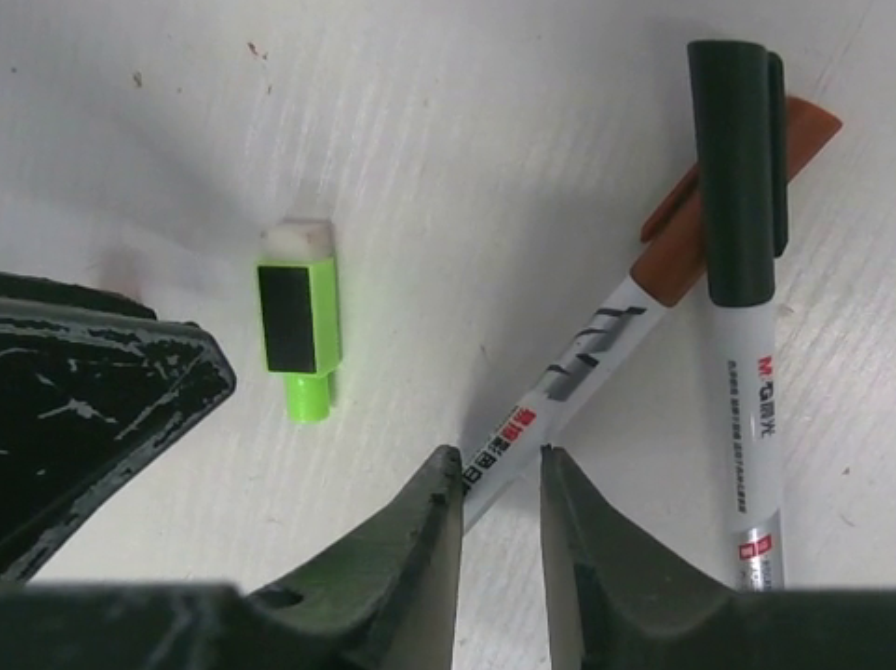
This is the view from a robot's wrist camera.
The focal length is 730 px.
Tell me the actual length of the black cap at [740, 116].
4.0 centimetres end to end.

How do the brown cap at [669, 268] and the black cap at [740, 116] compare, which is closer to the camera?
The black cap is nearer.

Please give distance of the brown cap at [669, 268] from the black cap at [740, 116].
Approximately 3.0 centimetres.

